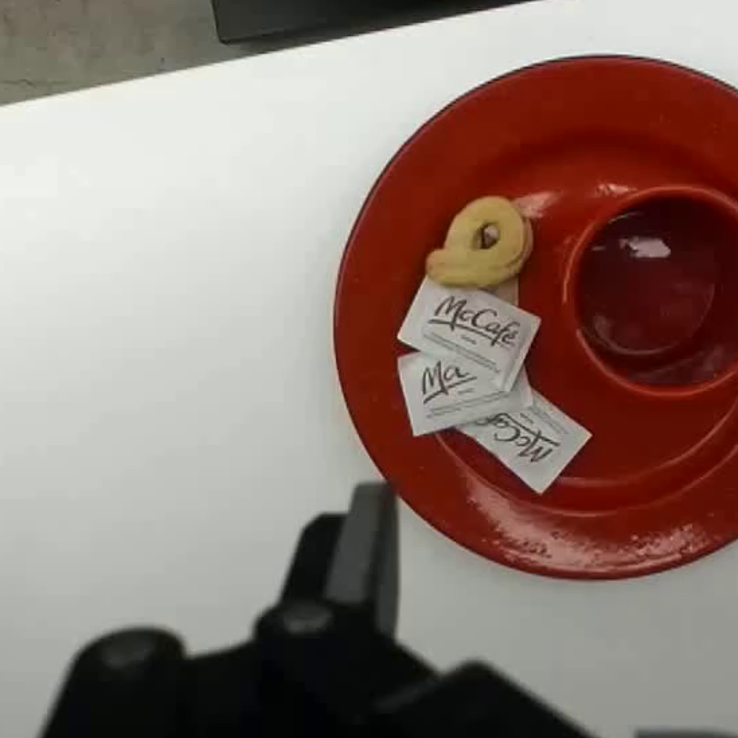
(1) Dragging a cursor across the photo from the right edge to the left edge, which would it pass first, the cup or the golden biscuit?
Options: the cup | the golden biscuit
Solution: the cup
(2) Suppose the golden biscuit slid a tiny bit left within the picture. Would its on-screen distance from the cup grow?
Options: no | yes
Solution: yes
